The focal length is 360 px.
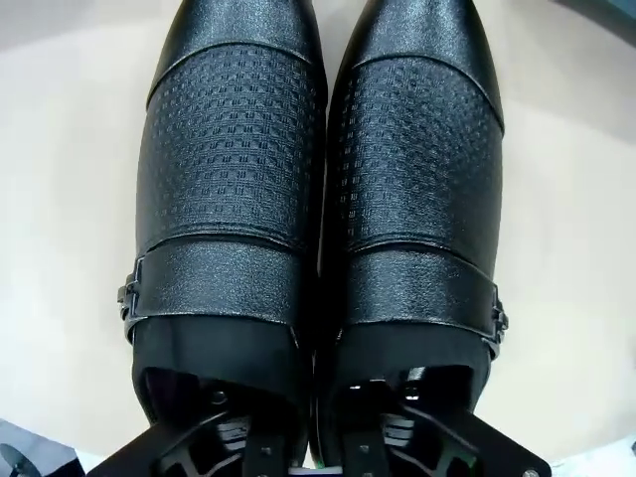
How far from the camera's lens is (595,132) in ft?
0.59

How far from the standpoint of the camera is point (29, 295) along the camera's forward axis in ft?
0.64

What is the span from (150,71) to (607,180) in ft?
0.97

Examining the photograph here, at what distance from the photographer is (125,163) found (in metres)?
0.18

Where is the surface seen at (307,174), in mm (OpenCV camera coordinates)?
(-3, -24, 123)

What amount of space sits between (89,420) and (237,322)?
23.5 cm

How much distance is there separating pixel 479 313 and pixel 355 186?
2.36 inches

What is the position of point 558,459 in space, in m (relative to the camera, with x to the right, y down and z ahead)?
(0.248, 0.221, 0.262)

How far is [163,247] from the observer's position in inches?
4.24

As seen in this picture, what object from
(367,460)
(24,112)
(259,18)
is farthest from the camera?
(24,112)

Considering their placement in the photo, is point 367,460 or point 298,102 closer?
point 367,460

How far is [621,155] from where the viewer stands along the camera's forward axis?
0.604 feet

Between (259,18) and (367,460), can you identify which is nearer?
(367,460)

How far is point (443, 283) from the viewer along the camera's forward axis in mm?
108

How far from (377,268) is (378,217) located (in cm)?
1.7

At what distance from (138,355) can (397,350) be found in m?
0.08

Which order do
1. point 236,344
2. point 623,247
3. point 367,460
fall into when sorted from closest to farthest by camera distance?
1. point 367,460
2. point 236,344
3. point 623,247

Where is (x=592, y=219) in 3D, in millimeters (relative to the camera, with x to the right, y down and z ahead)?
(188, -17, 195)

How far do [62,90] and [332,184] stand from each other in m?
0.17

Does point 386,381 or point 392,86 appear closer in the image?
point 386,381

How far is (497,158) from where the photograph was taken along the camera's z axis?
0.13 metres

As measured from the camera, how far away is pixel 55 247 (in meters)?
0.19

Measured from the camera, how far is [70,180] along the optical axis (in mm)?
176
